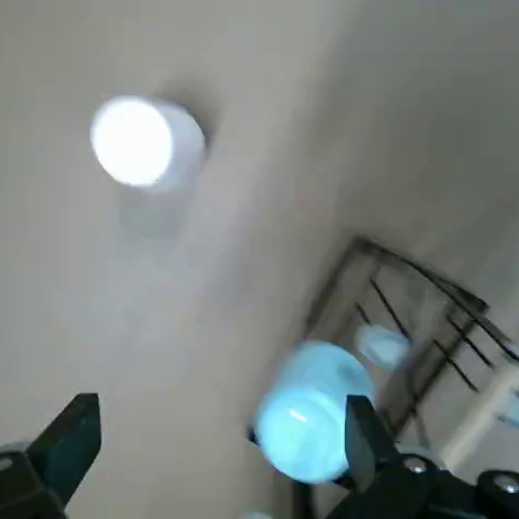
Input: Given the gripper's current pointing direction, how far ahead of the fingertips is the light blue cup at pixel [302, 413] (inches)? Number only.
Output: 3.1
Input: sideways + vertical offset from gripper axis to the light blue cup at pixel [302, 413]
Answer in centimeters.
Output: right by 3.8, down by 4.4
